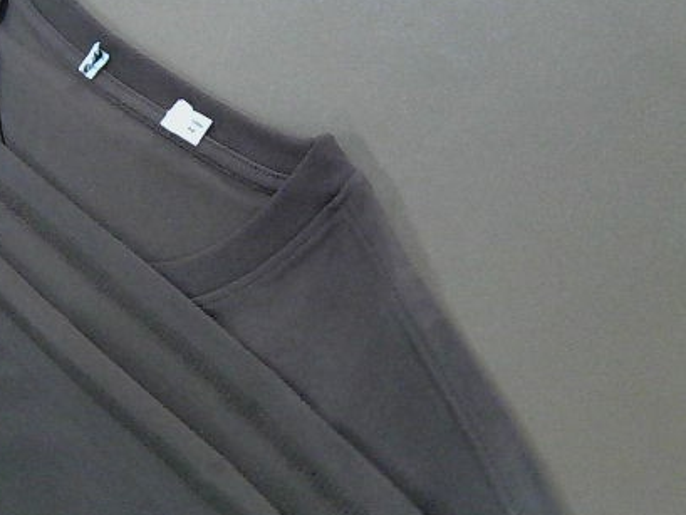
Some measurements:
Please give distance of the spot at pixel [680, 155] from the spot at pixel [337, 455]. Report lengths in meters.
That's roughly 0.151m.
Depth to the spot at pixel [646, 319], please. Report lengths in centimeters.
Approximately 25.7cm.
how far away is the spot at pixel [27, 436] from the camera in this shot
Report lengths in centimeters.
30.8cm or so.
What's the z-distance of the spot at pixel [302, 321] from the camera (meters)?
The spot at pixel [302, 321] sits about 0.291m away.
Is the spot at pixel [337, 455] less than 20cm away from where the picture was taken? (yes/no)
no
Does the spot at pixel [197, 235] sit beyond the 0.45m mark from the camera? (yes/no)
no
